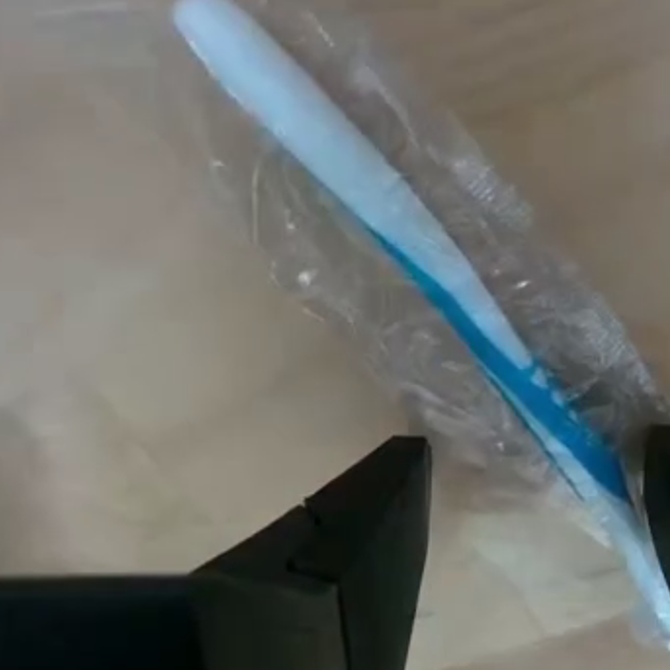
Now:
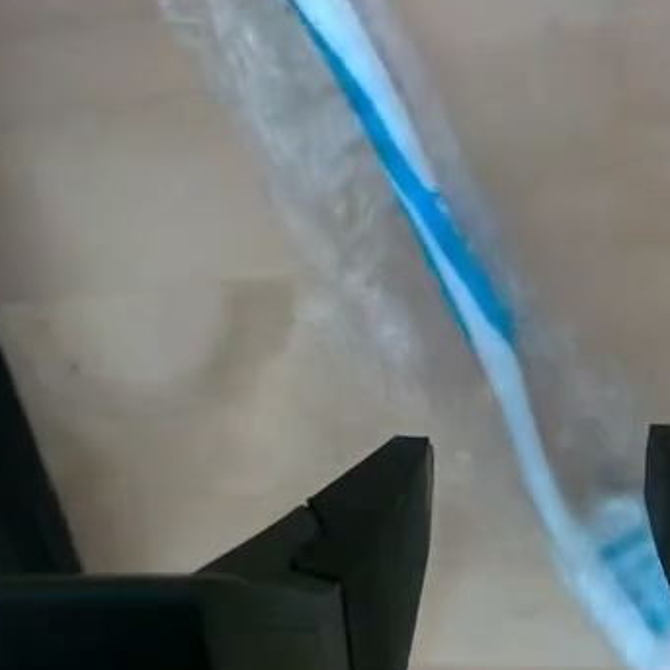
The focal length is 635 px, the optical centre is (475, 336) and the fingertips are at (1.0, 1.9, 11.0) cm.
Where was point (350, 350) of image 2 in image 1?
[114, 449]
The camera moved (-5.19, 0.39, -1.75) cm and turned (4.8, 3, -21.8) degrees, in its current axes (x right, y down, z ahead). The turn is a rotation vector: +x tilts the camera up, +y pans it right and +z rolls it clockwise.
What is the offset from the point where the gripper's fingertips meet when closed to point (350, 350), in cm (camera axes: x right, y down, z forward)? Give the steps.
Same point in image 1: (114, 449)
Lens distortion: small
Corrected for the turn = (114, 449) rotated by (-4.8, -3, 21.8) degrees = (38, 352)
Parallax in x = 38 - 350 = -312 px
Pixels from centre = 38 - 475 = -437 px
Depth = (focal length × move right - pixels from centre × move ahead) / parallax = (635 × (-5.19) - (-437) × (-1.75)) / (-312) = (-3295.65 - 764.75) / (-312) = -4060.4 / (-312) = 13.0 cm
Right of the camera = (x - centre x) × depth / focal length = (350 - 475) × 13.0 / 635 = -2.6 cm
Down from the camera = (y - centre y) × depth / focal length = (350 - 336) × 13.0 / 635 = 0.3 cm
Offset = (right, down, depth) - fingertips = (-2.6, 0.3, 13.0) - (1.0, 1.9, 11.0) = (-3.6, -1.6, 2.0) cm
Between the fingers? no
